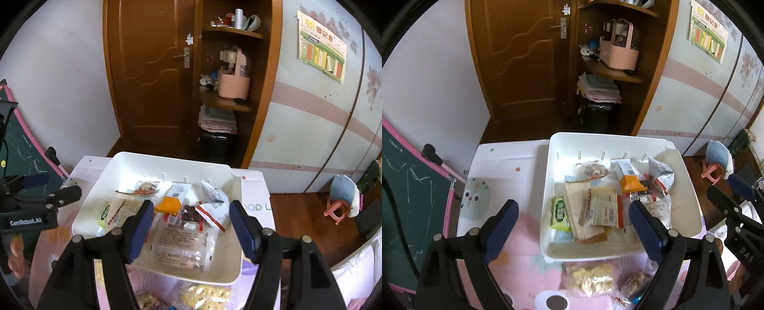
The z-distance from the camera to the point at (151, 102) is 131.9 cm.
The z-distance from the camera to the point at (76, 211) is 30.7 cm.
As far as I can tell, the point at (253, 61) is 59.5 cm from the camera.
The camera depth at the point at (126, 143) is 163.1 cm.
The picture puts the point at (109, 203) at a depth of 30.7 cm.
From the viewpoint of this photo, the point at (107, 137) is 132.7 cm away.
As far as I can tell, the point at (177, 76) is 112.4 cm from the camera.
